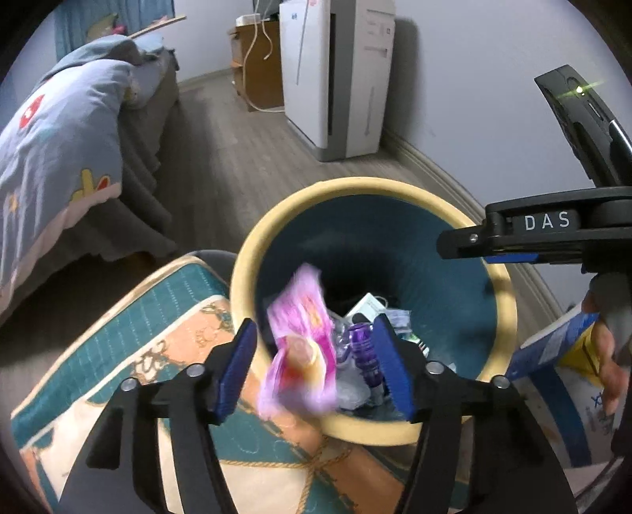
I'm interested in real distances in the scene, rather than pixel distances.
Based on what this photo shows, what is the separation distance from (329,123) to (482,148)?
443 mm

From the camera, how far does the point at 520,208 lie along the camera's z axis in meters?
0.074

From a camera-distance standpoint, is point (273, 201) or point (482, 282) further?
point (273, 201)

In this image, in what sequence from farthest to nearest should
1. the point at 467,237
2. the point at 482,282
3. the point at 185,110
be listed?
the point at 185,110 > the point at 482,282 > the point at 467,237

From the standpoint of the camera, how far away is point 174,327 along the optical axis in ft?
0.624

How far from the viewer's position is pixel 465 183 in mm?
568

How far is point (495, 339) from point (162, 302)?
31.3 centimetres

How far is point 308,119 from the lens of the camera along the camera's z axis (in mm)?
711

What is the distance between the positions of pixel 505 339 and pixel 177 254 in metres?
0.639

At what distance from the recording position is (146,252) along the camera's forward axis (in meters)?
0.476

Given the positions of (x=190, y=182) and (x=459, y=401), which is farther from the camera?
(x=190, y=182)

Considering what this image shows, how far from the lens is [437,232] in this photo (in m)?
0.263

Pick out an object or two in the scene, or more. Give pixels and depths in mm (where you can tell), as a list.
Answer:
- motion-blurred pink wrapper (300,348)
- patterned cushion (119,356): 168 mm
- white appliance (336,79): 533 mm
- blue cartoon quilt (59,131)

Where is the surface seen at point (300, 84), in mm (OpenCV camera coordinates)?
(-50, -582, 644)

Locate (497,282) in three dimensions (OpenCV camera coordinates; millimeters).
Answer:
(181, 21, 192)

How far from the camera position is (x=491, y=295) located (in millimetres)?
197

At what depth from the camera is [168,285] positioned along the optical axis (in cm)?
21.4

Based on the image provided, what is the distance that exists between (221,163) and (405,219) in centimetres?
72.6
